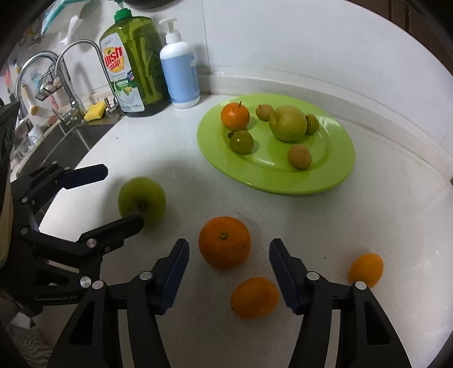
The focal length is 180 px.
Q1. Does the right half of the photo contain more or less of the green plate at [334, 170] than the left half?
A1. More

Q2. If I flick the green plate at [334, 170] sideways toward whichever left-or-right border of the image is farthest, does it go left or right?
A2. Left

